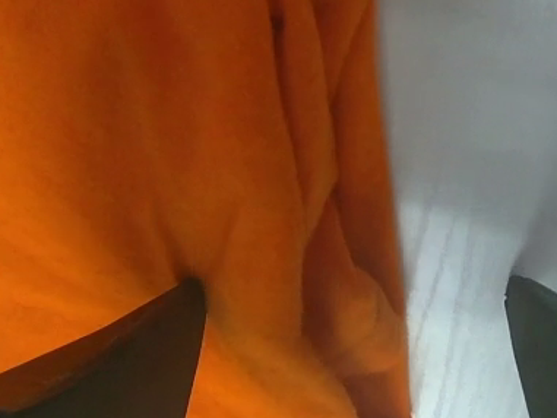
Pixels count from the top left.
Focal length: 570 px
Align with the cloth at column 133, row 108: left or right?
left
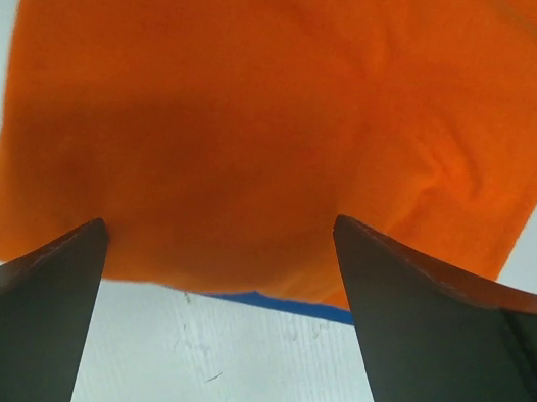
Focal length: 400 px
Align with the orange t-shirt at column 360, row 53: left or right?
right
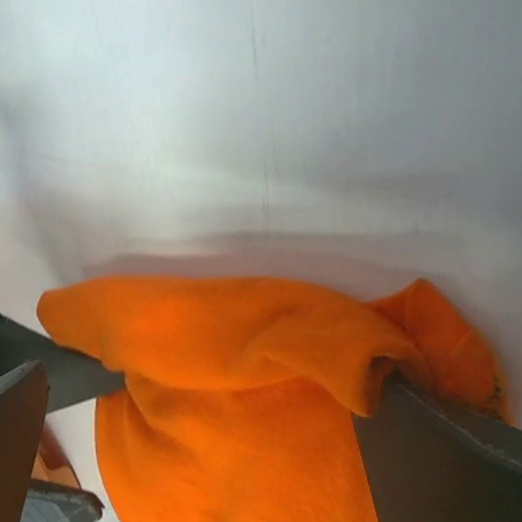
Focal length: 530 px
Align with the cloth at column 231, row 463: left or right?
right
